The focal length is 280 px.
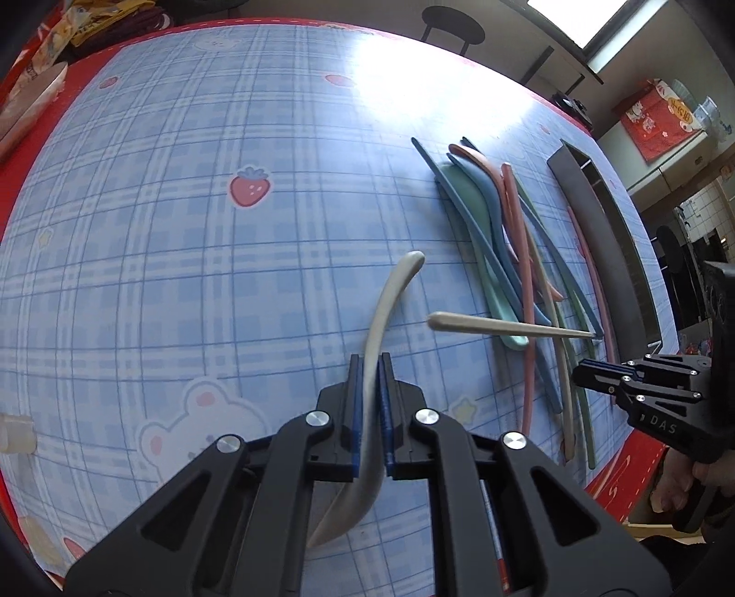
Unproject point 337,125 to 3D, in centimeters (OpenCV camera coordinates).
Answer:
(-2.3, -12.7, 18.6)

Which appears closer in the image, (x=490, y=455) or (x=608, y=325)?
(x=490, y=455)

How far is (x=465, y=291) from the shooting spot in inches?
6.62

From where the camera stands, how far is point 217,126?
0.155m

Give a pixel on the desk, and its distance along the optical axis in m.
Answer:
[161,229], 0.122 m

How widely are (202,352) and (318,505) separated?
91 mm

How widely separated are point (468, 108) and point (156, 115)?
0.322m

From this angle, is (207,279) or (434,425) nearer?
(434,425)

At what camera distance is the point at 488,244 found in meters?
0.169

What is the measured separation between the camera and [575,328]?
0.645ft

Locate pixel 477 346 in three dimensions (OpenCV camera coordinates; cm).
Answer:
(6.5, 3.1, 15.8)

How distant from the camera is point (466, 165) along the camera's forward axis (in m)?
0.175

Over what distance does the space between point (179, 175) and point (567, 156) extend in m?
0.387

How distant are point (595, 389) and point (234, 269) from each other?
0.811ft

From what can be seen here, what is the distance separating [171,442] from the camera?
9.3cm

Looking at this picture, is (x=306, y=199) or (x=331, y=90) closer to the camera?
(x=306, y=199)

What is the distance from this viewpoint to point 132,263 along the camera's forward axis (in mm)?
111

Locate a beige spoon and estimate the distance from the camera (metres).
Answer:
(391,294), 0.133 metres

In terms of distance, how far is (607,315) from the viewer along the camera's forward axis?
0.227m
